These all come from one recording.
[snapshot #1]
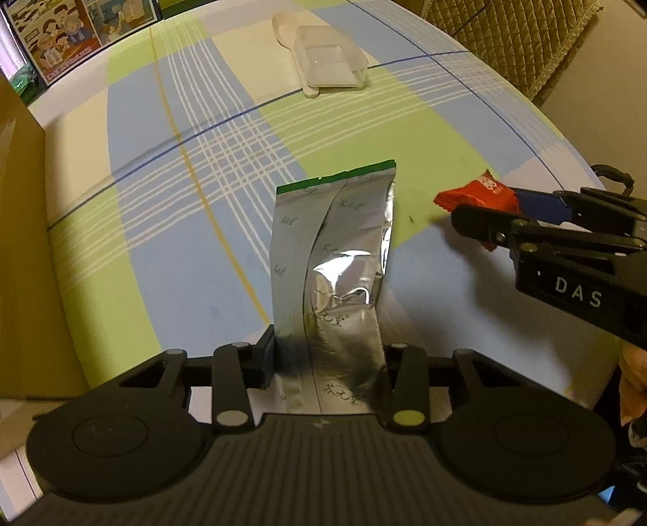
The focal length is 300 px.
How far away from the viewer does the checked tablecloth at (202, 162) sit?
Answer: 22.0 centimetres
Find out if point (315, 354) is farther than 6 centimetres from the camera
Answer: yes
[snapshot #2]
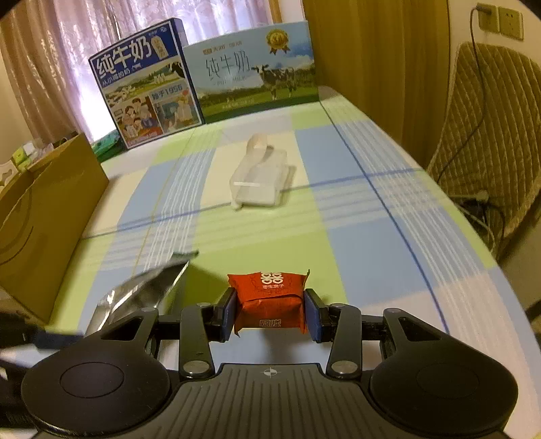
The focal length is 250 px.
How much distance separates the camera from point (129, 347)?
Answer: 5.9 centimetres
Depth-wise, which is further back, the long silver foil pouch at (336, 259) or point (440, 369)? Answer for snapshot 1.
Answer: the long silver foil pouch at (336, 259)
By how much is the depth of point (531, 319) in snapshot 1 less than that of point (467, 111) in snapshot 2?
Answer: 32.4 centimetres
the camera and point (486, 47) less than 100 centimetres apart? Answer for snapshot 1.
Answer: yes
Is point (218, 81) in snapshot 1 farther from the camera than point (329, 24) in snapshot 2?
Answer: no
